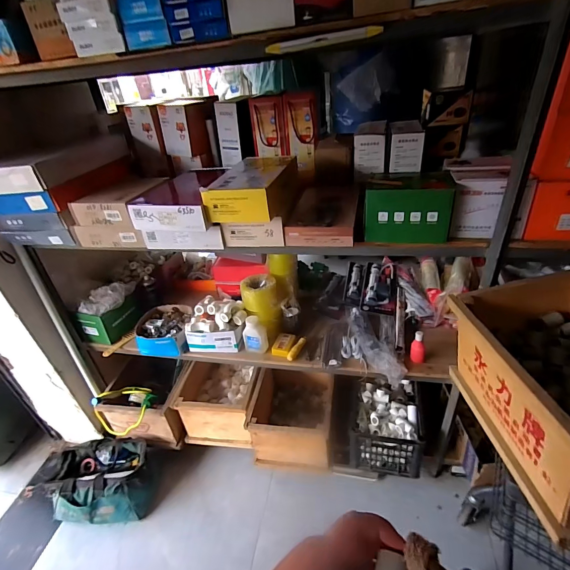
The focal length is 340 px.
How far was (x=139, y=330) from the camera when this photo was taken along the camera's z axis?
1375 mm

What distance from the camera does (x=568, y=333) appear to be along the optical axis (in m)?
0.78

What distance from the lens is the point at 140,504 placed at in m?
1.37

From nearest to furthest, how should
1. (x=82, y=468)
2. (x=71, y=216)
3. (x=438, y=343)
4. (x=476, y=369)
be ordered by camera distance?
(x=476, y=369)
(x=71, y=216)
(x=438, y=343)
(x=82, y=468)

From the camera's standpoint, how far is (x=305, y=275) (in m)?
1.67

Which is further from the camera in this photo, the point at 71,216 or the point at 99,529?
the point at 99,529

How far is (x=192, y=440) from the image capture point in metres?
1.53

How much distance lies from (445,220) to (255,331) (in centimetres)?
72.8

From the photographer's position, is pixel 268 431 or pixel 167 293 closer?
pixel 268 431

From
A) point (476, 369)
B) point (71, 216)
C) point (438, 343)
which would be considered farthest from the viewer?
point (438, 343)

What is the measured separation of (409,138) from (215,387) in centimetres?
133.7

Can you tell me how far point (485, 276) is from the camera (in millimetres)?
885

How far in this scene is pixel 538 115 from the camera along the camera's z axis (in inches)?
26.42

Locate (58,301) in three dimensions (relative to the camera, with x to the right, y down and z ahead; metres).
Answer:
(-0.880, 0.063, 1.333)

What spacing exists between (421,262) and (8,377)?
6.289ft

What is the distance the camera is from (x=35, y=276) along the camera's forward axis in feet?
4.11

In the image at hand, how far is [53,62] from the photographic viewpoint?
2.731 ft

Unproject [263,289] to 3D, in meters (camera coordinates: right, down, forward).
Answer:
(-0.080, 0.018, 1.259)

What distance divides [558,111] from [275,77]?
184.6 cm

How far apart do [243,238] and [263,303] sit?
36.9 cm

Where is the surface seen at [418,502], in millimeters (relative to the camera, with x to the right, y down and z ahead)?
(515, 840, 1329)

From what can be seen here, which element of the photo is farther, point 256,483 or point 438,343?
point 256,483

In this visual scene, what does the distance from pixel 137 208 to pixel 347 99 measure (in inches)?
69.70
